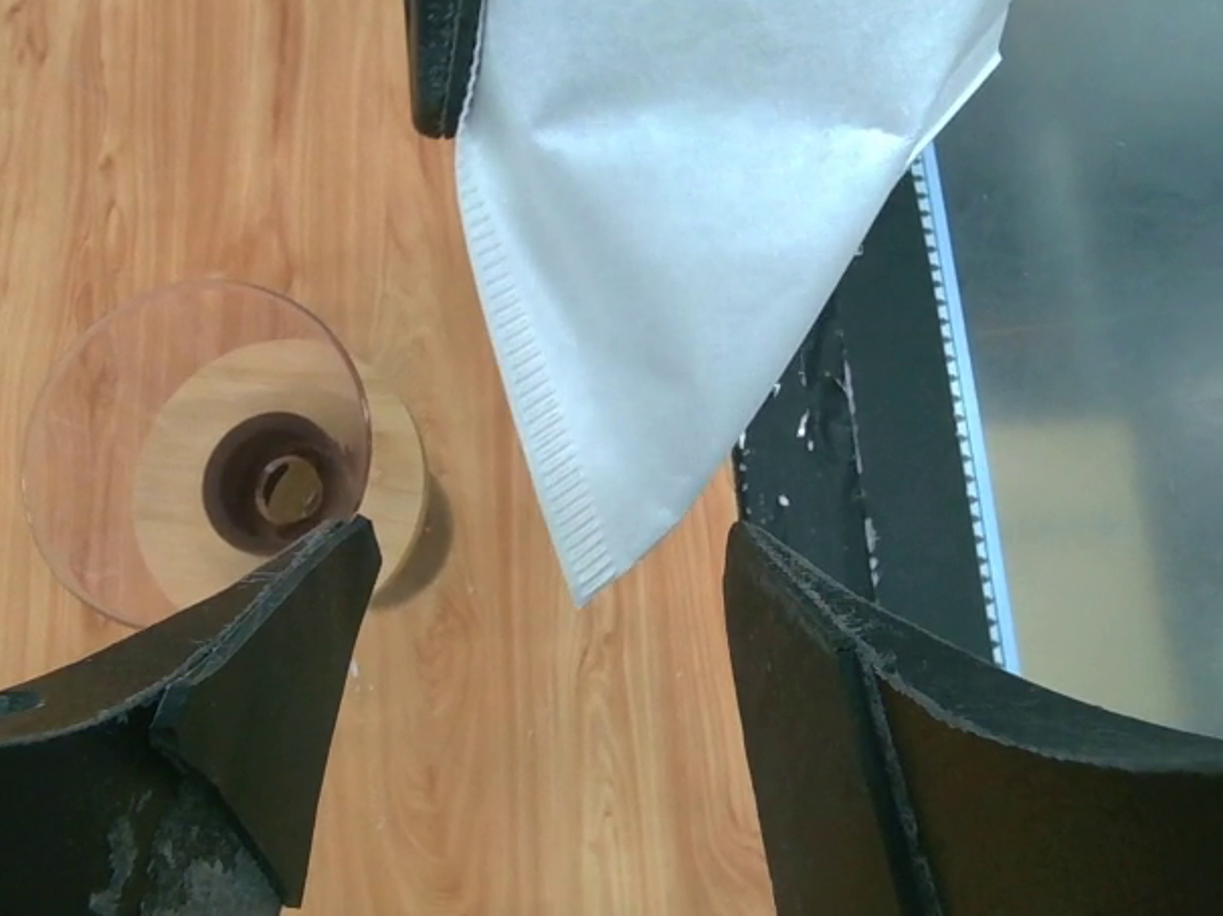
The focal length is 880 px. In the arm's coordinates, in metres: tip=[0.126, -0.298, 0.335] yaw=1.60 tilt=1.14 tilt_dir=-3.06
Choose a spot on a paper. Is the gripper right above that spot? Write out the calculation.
Paper: pixel (718, 87)
Where the gripper would land: (615, 620)
Gap right in the picture ≈ 0.027 m
Gap up in the picture ≈ 0.040 m
Picture right, in the arm's axes = (cos(yaw), sin(yaw)) = (cos(1.60), sin(1.60)) = (-0.029, 1.000)
Picture up, in the arm's axes = (-sin(yaw), cos(yaw)) = (-1.000, -0.029)
Move = gap right × picture right + gap up × picture up = 0.027 × (-0.029, 1.000) + 0.040 × (-1.000, -0.029) = (-0.041, 0.026) m
Goal = tip + move = (0.126, -0.298) + (-0.041, 0.026) = (0.085, -0.272) m
Distance to move = √((-0.041)² + 0.026²) = 0.049 m
Lined up (within 0.02 m)? 0.049 ≥ 0.02, so no
